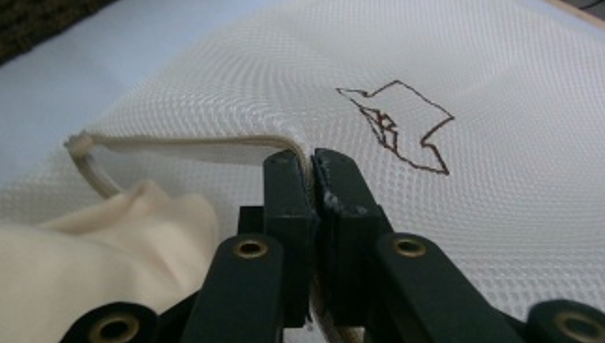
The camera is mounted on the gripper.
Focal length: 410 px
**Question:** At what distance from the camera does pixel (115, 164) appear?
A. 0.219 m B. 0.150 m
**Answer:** A

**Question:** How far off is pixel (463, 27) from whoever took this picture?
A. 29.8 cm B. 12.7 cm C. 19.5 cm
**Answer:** A

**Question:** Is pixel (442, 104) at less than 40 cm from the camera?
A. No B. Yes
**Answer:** B

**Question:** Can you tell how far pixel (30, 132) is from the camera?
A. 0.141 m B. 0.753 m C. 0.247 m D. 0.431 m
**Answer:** C

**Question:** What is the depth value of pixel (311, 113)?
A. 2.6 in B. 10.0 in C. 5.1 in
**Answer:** B

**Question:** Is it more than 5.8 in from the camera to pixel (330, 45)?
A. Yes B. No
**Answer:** A

